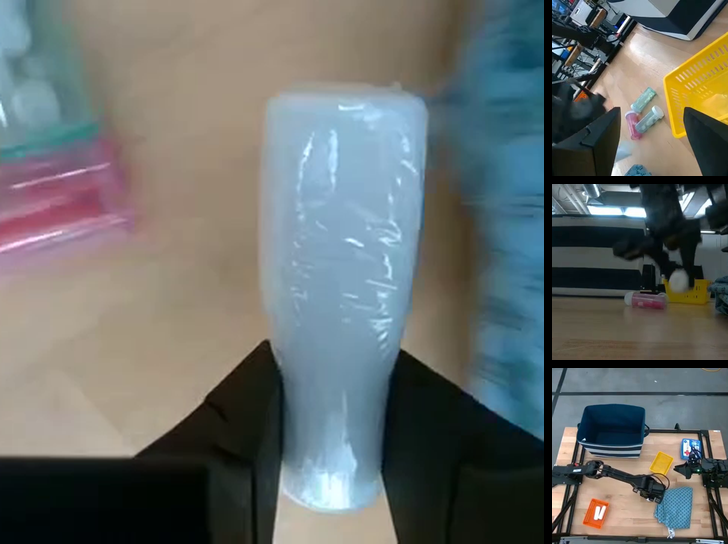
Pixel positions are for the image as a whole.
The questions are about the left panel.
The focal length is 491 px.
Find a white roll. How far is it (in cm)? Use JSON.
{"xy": [342, 288], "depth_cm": 7.9}
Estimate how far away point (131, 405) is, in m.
0.163
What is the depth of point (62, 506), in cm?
3.7
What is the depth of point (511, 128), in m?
0.114
